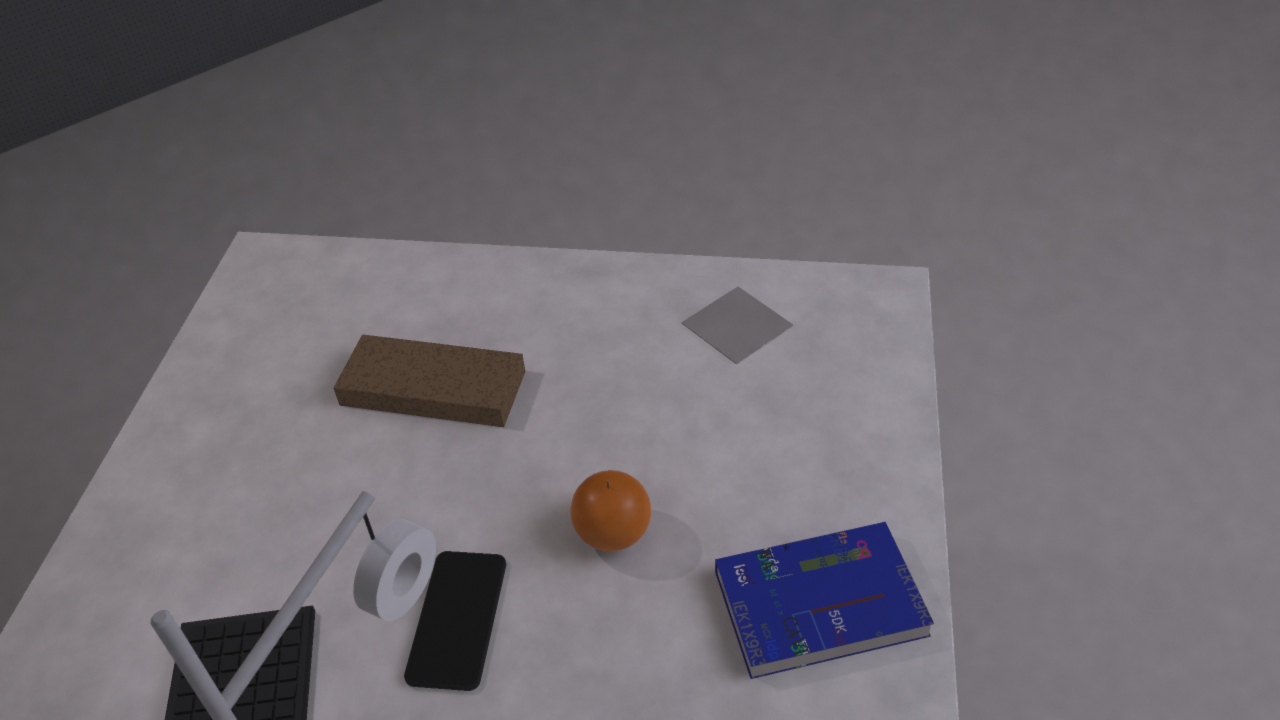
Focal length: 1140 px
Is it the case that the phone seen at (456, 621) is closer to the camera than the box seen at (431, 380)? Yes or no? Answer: Yes
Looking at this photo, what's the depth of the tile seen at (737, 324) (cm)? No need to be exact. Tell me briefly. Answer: The tile seen at (737, 324) sits about 142 centimeters away.
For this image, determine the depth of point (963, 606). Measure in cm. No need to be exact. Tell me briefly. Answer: Roughly 218 centimeters from the viewpoint.
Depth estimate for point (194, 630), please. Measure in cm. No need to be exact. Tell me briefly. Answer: About 112 centimeters from the camera.
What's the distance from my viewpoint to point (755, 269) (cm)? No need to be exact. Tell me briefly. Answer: The camera is 149 centimeters from point (755, 269).
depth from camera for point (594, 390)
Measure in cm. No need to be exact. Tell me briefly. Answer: 135 centimeters from the camera.
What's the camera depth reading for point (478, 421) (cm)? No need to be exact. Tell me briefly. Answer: About 132 centimeters from the camera.
